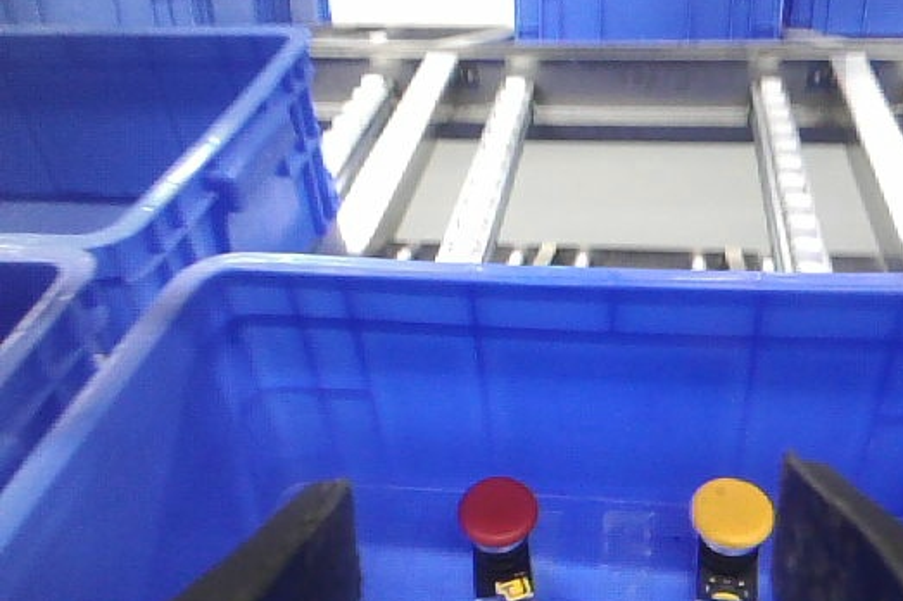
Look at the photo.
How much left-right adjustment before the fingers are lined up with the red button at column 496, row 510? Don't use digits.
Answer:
Three centimetres to the left
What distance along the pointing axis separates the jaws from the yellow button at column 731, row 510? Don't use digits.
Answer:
Twenty-four centimetres
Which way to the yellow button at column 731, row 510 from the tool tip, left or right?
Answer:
Right
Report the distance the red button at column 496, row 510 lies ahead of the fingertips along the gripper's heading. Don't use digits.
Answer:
Twenty-five centimetres
